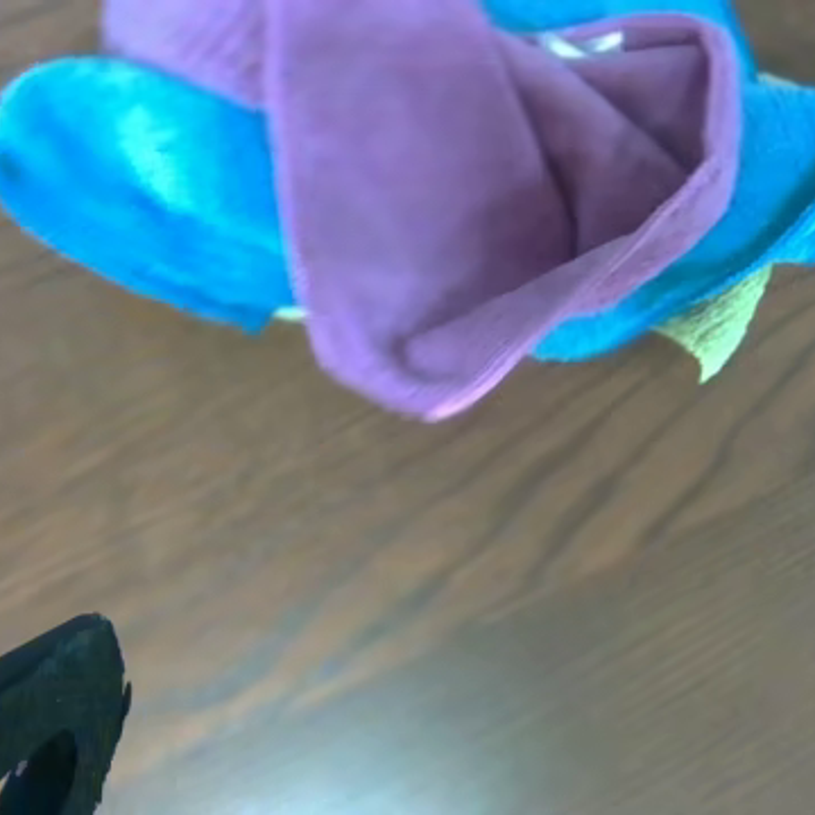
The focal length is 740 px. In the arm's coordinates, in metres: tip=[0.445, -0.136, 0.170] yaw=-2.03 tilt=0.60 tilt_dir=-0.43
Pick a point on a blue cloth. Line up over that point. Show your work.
Blue cloth: at (109, 204)
Going straight down, the gripper lands at: (478, 583)
Offset right in the picture ≈ -0.126 m
Offset up in the picture ≈ 0.128 m
Picture right, in the arm's axes = (cos(yaw), sin(yaw)) = (cos(-2.03), sin(-2.03)) = (-0.443, -0.896)
Picture up, in the arm's axes = (-sin(yaw), cos(yaw)) = (0.896, -0.443)
Move = offset right × picture right + offset up × picture up = -0.126 × (-0.443, -0.896) + 0.128 × (0.896, -0.443) = (0.171, 0.056) m
New position = tip + move = (0.445, -0.136) + (0.171, 0.056) = (0.616, -0.080) m
Distance to move = √(0.171² + 0.056²) = 0.180 m
Already lined up (within 0.02 m)? 0.180 ≥ 0.02, so no
